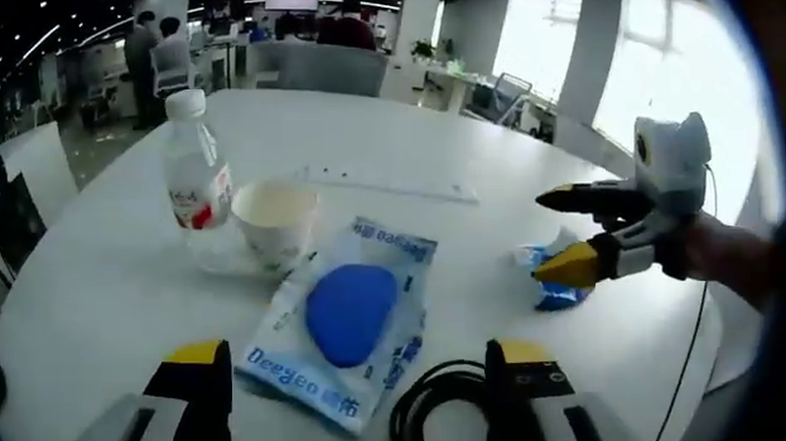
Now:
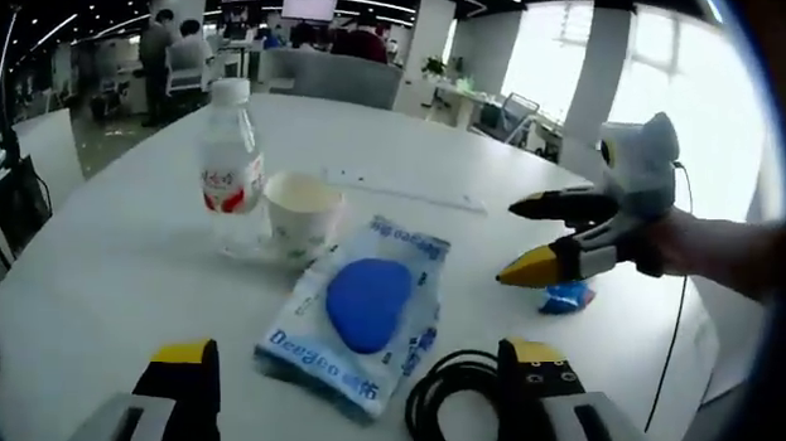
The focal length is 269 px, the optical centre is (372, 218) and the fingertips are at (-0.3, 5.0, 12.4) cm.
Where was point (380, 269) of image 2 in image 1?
[362, 275]
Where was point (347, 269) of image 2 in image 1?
[328, 277]
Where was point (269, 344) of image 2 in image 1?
[246, 364]
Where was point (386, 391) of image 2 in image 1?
[368, 407]
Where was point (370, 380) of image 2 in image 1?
[351, 397]
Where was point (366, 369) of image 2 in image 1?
[347, 385]
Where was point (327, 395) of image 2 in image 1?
[309, 412]
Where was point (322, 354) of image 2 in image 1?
[300, 372]
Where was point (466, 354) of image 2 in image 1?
[455, 365]
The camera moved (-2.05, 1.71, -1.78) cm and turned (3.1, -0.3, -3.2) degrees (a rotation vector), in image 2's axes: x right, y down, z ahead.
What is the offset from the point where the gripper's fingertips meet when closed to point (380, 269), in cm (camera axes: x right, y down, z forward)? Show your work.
Match in image 1: (362, 275)
Lens distortion: small
With the camera's turn undone = (362, 275) rotated by (-3.1, 0.3, 3.2) degrees = (360, 290)
Disparity in y = 290 - 269 = 21 px
Pixels from centre = 290 - 218 = 72 px
Depth = (focal length · move down - pixels from centre · move ahead) / disparity = (269 · 1.71 - 72 · (-1.78)) / 21 = (459.99 - (-128.16)) / 21 = 588.15 / 21 = 28.0 cm
Right of the camera = (x - centre x) · depth / focal length = (380 - 372) · 28.0 / 269 = 0.8 cm
Down from the camera = (y - centre y) · depth / focal length = (269 - 218) · 28.0 / 269 = 5.3 cm
From the fingertips = (right, down, depth) - fingertips = (0.8, 5.3, 28.0) - (-0.3, 5.0, 12.4) = (1.1, 0.3, 15.6) cm
Would closing now pinch that exact spot? no
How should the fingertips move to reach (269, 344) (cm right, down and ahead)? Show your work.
Match in image 1: (246, 364)
Lens distortion: too large to triangulate
Estimated depth ≈ 17.4 cm
Right of the camera ≈ -7.7 cm
Down from the camera ≈ 9.4 cm
From the fingertips = (right, down, depth) - fingertips = (-7.7, 9.4, 17.4) - (-0.3, 5.0, 12.4) = (-7.4, 4.4, 5.0) cm
Would closing now pinch that exact spot? no
